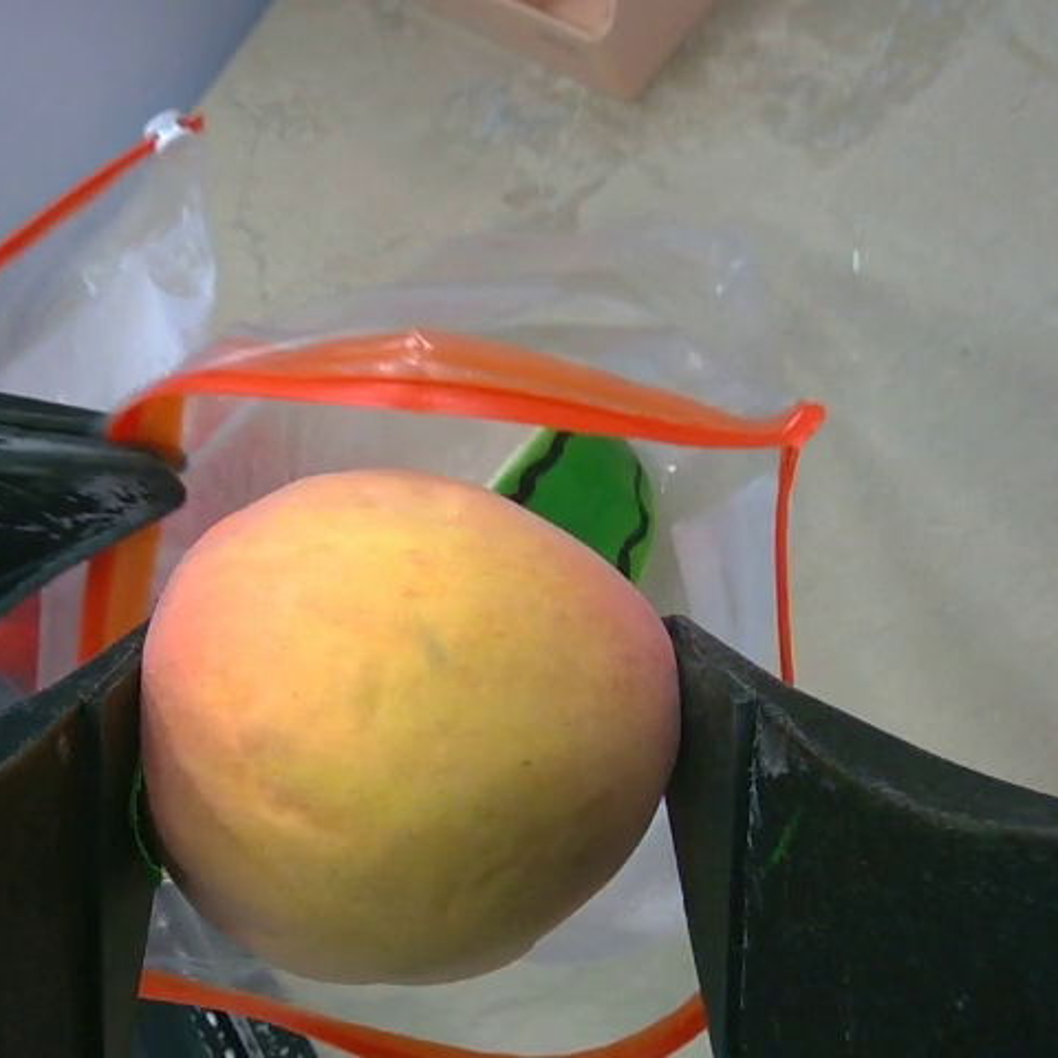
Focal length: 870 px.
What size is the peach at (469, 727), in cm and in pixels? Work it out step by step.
Actual size ≈ 7.0 cm
Endpoints: (142, 727), (677, 727)
Size in pixels = 677 - 142 = 535 px
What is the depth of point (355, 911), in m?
0.10
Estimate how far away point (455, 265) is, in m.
0.42
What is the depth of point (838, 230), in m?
0.33
